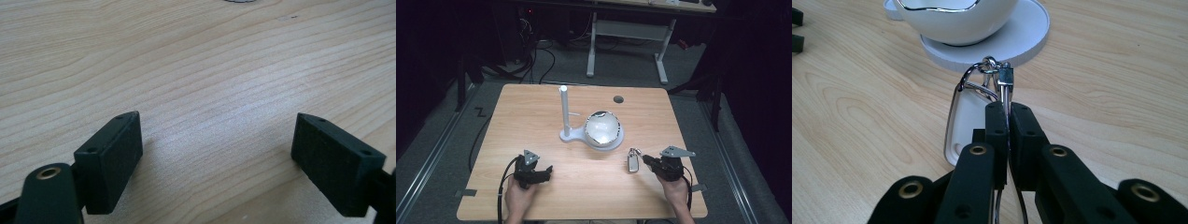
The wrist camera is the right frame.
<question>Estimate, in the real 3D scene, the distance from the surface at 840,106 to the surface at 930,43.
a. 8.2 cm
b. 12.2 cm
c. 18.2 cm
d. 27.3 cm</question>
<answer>b</answer>
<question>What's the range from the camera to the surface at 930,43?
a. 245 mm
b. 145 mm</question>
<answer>a</answer>
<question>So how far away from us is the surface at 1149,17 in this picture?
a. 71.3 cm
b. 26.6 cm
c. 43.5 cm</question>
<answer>b</answer>
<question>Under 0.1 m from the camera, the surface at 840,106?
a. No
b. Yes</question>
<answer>a</answer>
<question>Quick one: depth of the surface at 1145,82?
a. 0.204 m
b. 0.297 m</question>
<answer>a</answer>
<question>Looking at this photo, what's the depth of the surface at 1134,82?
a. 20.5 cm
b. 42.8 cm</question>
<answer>a</answer>
